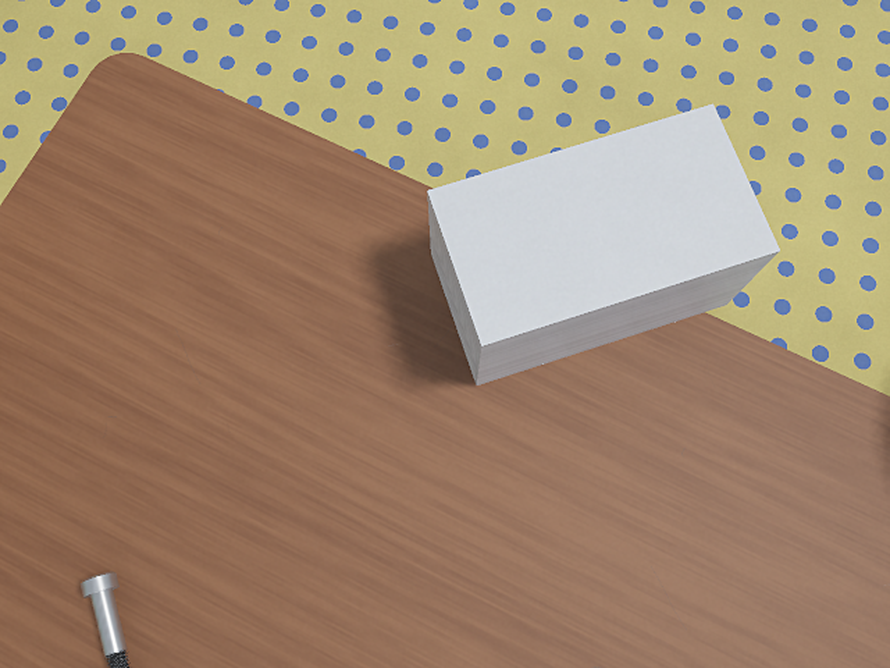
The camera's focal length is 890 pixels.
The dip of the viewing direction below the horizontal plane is 74 degrees.
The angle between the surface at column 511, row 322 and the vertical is 90 degrees.
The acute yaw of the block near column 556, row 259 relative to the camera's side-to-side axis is 18 degrees.
